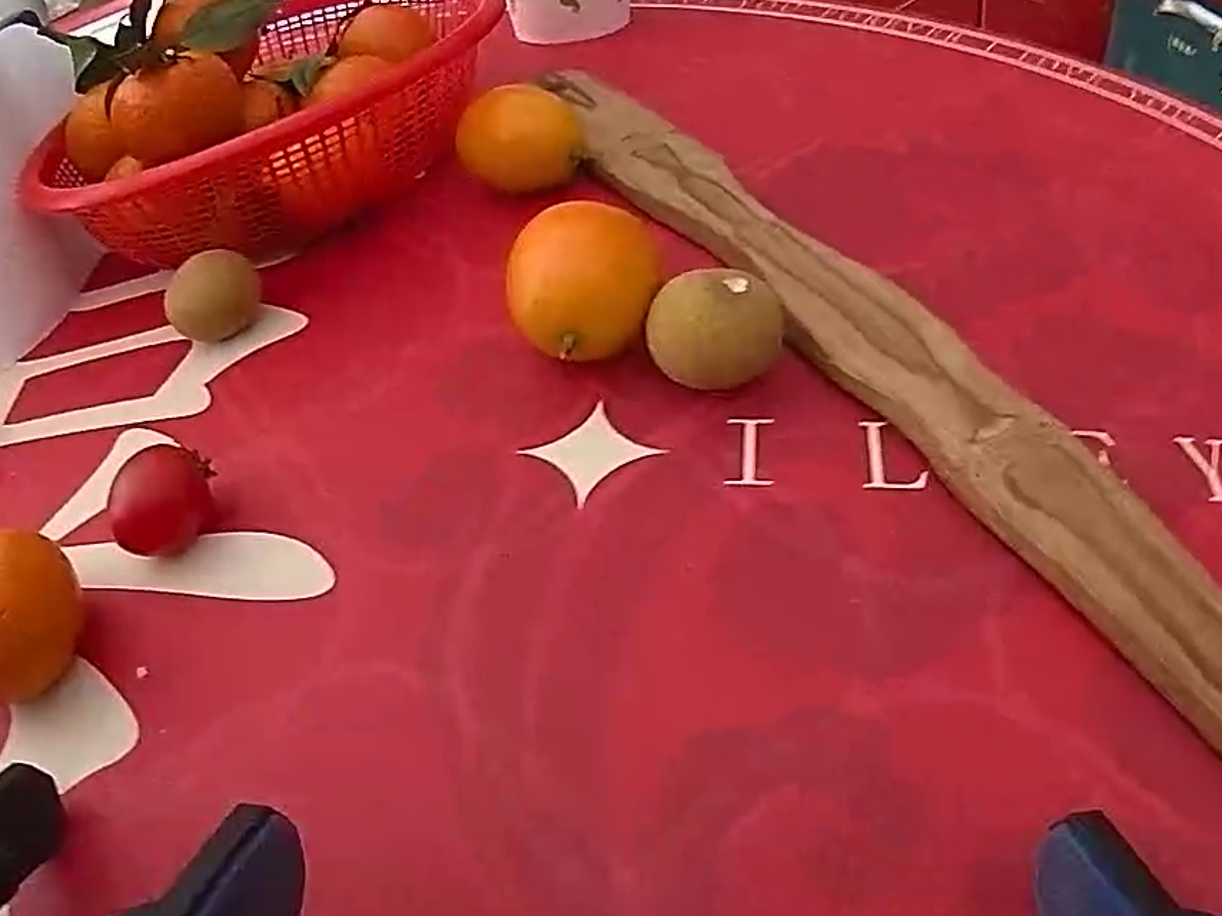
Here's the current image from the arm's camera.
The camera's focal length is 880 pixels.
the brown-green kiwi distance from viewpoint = 17 centimeters
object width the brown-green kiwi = 3 centimeters
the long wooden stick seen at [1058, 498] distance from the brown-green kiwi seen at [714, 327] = 7 centimeters
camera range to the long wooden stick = 15 centimeters
